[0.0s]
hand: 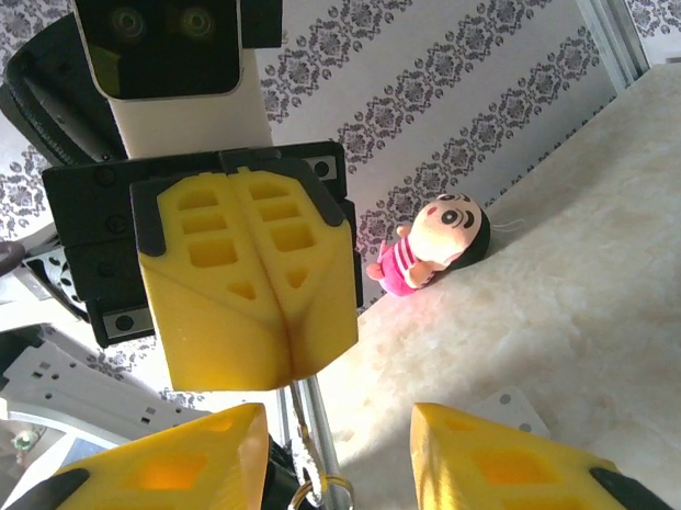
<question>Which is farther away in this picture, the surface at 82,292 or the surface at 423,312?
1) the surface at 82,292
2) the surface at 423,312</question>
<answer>2) the surface at 423,312</answer>
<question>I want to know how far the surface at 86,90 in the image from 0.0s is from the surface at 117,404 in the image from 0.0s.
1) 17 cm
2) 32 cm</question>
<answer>2) 32 cm</answer>
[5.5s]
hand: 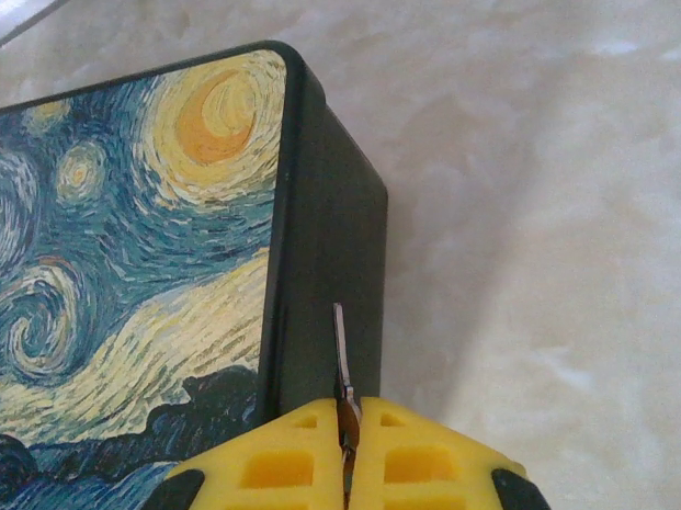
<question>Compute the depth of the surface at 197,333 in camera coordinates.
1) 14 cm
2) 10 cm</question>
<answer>2) 10 cm</answer>
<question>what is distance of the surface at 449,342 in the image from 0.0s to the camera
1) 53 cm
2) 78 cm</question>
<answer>1) 53 cm</answer>
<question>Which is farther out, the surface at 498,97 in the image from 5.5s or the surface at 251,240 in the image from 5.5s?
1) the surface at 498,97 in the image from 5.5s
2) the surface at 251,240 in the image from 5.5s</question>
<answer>1) the surface at 498,97 in the image from 5.5s</answer>
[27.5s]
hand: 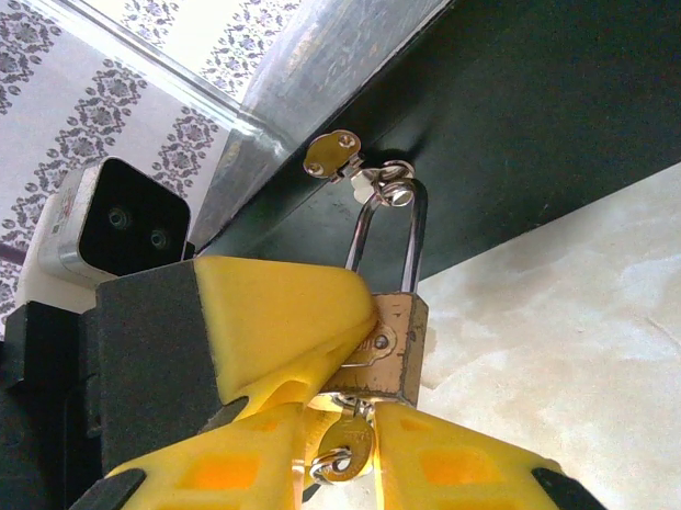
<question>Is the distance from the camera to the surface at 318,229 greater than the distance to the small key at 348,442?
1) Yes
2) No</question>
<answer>1) Yes</answer>
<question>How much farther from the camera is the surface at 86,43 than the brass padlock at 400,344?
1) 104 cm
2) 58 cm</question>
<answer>2) 58 cm</answer>
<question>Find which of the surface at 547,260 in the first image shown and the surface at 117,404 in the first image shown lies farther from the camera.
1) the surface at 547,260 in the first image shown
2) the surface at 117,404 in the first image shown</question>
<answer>1) the surface at 547,260 in the first image shown</answer>
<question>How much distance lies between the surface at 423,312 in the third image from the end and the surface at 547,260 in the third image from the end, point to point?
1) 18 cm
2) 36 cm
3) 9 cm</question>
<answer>1) 18 cm</answer>
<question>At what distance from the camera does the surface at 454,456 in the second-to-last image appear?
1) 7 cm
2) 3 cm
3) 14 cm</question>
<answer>1) 7 cm</answer>
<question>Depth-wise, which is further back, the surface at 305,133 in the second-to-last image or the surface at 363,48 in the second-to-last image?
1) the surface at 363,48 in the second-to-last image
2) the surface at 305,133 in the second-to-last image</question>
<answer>1) the surface at 363,48 in the second-to-last image</answer>
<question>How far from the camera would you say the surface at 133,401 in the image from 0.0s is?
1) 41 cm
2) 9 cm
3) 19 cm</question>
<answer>1) 41 cm</answer>
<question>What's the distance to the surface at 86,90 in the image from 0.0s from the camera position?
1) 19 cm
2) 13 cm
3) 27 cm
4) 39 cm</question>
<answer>1) 19 cm</answer>
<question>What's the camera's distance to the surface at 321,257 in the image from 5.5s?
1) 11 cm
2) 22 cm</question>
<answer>1) 11 cm</answer>
